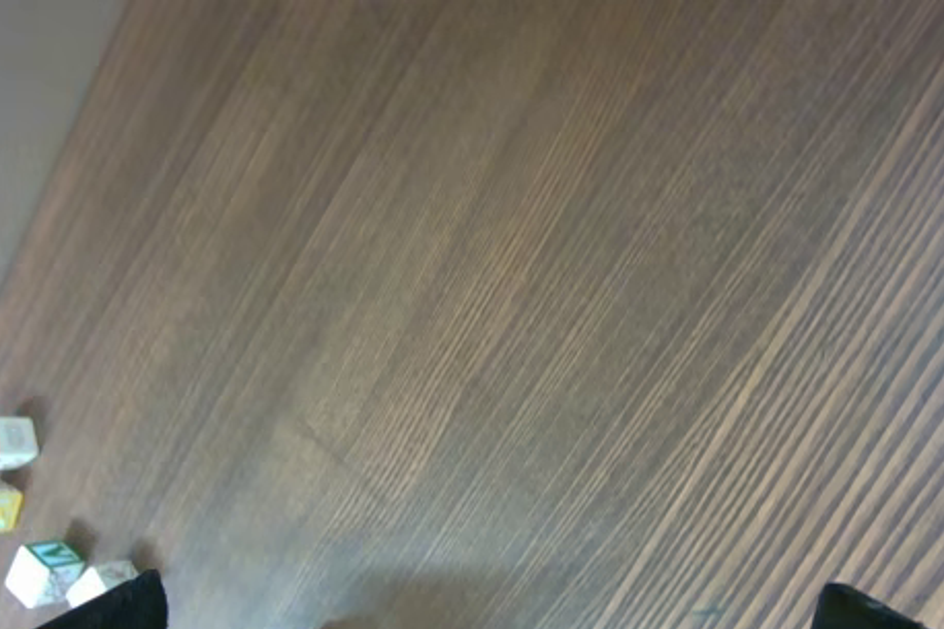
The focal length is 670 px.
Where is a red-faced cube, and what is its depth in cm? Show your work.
Location: (3, 436)
Edges: (2, 417), (2, 469)
Size in the image = 469 - 417 = 52 px
Real size ~ 3.6 cm
Distance from the camera = focal length * real size / size in the image = 670 * 3.6 / 52 = 46.4 cm
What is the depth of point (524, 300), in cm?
35.4
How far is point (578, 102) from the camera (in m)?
0.35
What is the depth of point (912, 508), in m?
0.28
